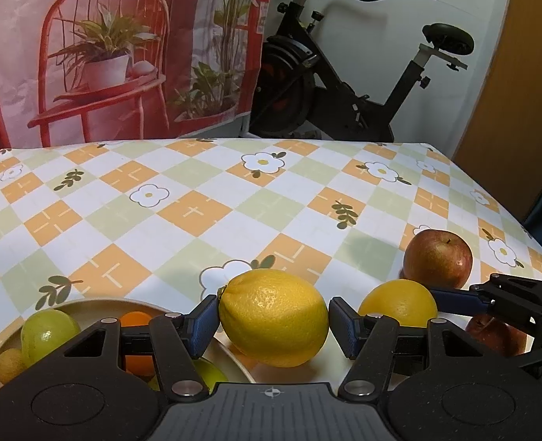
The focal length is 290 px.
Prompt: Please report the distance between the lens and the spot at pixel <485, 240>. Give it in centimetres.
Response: 33.0

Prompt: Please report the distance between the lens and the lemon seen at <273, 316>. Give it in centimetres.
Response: 12.9

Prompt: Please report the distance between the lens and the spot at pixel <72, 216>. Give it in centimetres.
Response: 25.7

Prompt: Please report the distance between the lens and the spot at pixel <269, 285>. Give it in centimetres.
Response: 14.0

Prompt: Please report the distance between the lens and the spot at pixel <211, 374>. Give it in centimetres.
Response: 12.4

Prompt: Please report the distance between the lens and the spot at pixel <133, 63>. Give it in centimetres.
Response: 68.9

